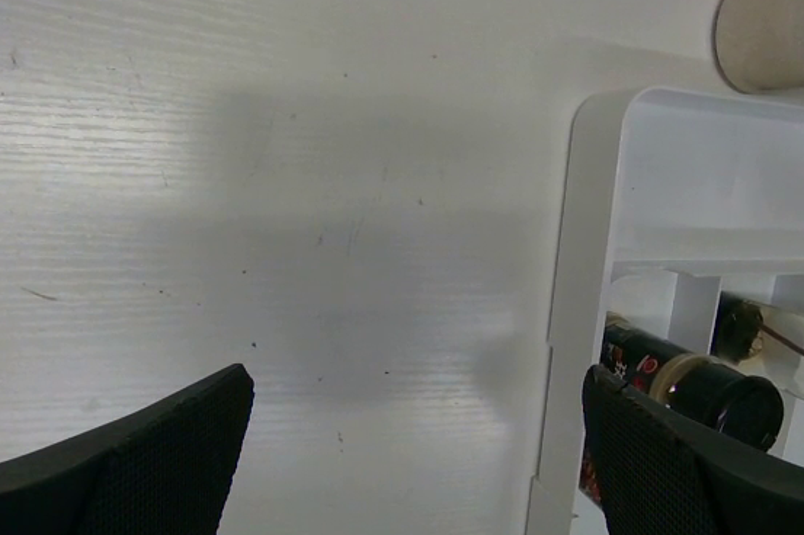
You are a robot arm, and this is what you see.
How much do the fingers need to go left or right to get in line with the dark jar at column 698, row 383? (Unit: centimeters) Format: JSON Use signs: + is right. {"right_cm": 11.6}
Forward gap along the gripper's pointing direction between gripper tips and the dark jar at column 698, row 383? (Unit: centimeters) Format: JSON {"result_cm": 4.7}
